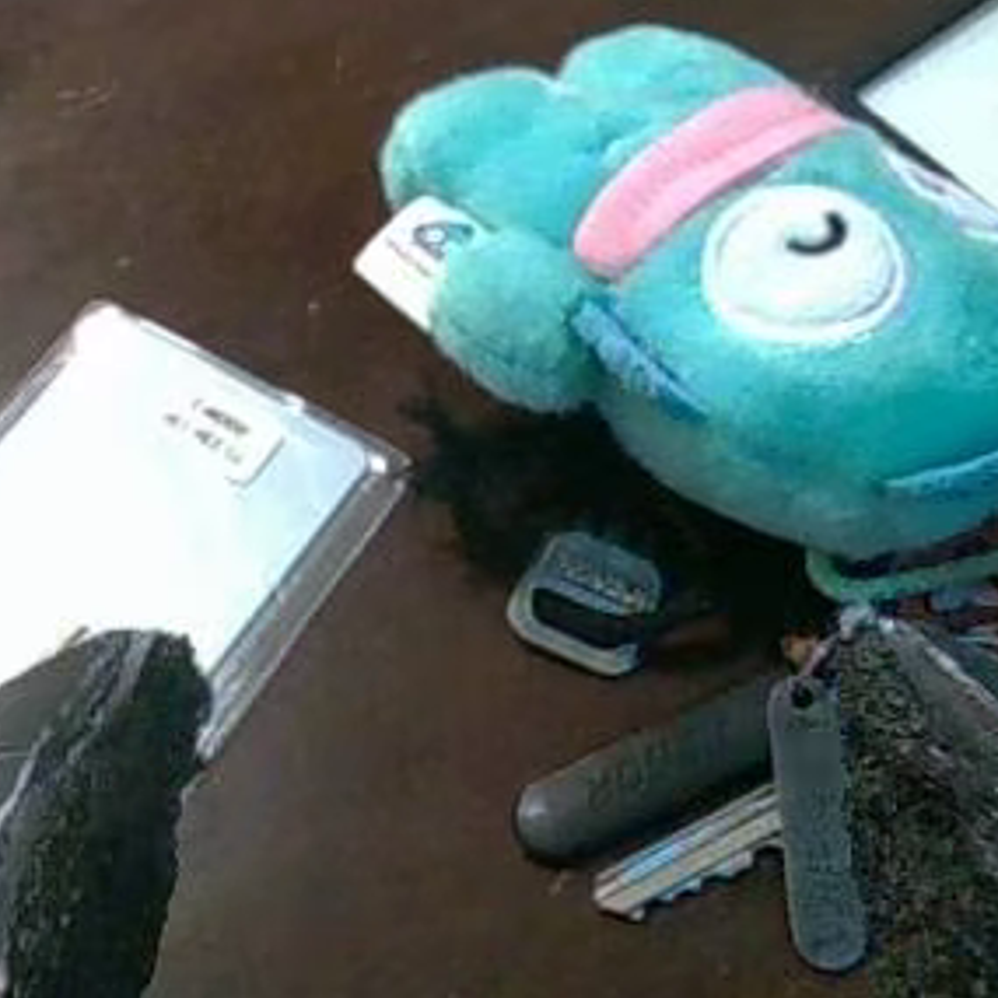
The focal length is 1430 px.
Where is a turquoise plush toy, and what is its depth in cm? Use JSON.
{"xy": [814, 334], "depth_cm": 17.3}
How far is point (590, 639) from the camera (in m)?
0.205
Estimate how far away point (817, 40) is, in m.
0.259
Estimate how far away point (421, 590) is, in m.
0.212
